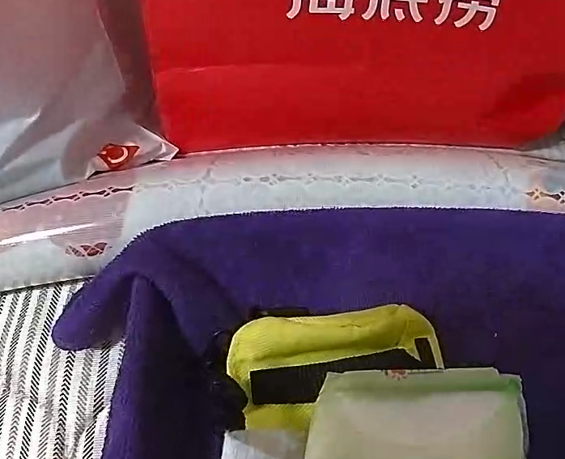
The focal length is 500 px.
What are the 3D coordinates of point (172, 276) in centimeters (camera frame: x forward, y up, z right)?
(16.8, -1.4, -3.8)

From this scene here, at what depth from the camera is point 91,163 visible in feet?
0.777

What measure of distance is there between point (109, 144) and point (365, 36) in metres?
0.134

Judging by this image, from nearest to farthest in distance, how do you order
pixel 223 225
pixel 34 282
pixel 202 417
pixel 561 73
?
1. pixel 202 417
2. pixel 223 225
3. pixel 34 282
4. pixel 561 73

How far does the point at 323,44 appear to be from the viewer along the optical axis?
8.94 inches

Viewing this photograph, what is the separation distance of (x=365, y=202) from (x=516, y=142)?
0.134 m

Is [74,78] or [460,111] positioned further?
[460,111]

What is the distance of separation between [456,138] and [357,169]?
9.1 cm

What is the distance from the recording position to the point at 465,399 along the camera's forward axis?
0.106 m

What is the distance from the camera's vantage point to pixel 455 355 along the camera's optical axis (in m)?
0.175

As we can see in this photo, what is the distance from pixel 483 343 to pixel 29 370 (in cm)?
18.8

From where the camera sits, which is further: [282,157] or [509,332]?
[282,157]

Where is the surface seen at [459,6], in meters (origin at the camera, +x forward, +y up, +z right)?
(0.208, 0.110, 0.072)

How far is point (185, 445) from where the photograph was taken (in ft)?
0.453

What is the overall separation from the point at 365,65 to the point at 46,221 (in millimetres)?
157

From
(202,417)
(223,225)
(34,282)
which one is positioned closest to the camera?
(202,417)

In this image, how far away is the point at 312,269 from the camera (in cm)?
18.0

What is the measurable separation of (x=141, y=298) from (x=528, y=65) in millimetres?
212

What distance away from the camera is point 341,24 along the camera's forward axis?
21.9 cm

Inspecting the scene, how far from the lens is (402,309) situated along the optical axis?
15.9cm

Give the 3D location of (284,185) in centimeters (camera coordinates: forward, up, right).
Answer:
(19.4, 1.7, 0.0)

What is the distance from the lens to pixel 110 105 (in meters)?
0.247

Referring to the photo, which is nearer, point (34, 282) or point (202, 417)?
point (202, 417)
